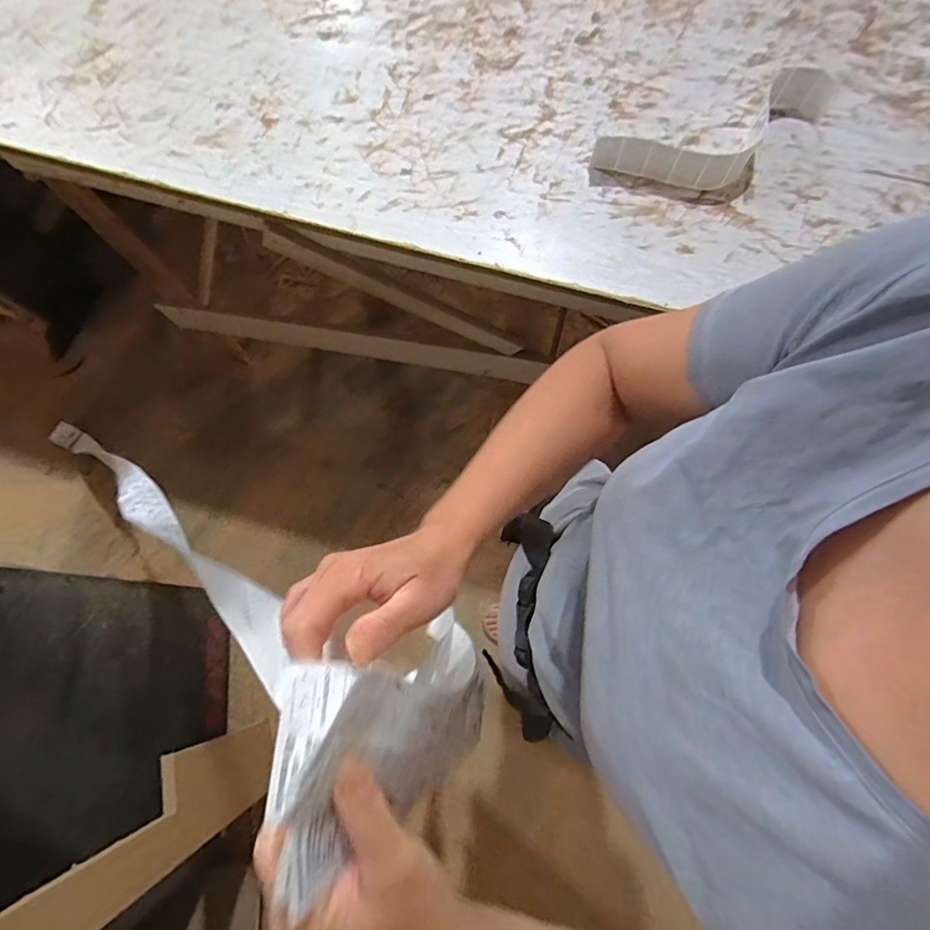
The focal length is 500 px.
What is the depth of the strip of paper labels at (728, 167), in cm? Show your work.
Opposite edges: (589, 171), (833, 79)
Real size: about 40.3 cm
Apparent size = sqrt((833 - 589)^2 + (171 - 79)^2) = 261 px
Distance from the camera = focal length * real size / apparent size = 500 * 40.3 / 261 = 77.2 cm
